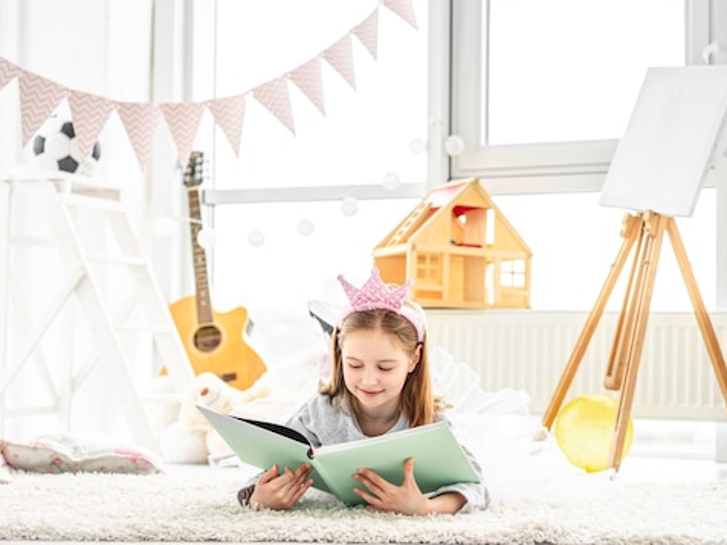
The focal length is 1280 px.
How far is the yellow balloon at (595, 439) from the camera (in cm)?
338.1
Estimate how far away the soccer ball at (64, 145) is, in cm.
395.7
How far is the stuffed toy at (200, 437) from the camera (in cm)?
365.4
